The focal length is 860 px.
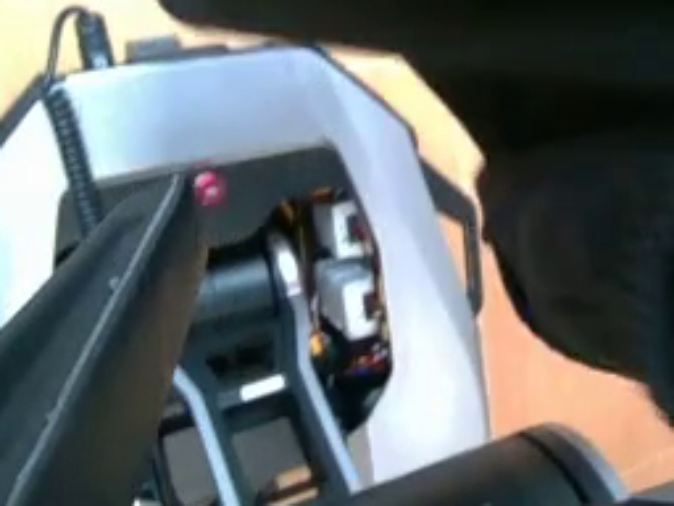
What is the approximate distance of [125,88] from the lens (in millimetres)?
798

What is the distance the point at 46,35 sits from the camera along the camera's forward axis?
0.991 m

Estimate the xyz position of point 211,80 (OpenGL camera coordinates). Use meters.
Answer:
(-0.114, 0.162, -0.826)

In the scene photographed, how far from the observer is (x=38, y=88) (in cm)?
77.0

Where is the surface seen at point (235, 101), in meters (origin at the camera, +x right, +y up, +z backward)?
(-0.093, 0.144, -0.838)

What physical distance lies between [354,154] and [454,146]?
0.302m

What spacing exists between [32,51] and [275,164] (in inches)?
12.83

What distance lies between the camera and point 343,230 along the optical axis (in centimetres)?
95.3

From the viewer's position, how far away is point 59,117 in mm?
774

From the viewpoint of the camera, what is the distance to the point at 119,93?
0.798 metres

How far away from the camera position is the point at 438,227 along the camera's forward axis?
945 millimetres

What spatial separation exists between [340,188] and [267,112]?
112 mm

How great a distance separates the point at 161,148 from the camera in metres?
0.823

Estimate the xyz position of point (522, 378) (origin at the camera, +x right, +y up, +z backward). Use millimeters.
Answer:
(293, -197, -1330)

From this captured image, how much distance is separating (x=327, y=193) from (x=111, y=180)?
218 mm

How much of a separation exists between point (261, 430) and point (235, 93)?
0.328 m

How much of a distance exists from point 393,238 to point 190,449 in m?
0.301

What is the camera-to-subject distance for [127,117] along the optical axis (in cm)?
80.5
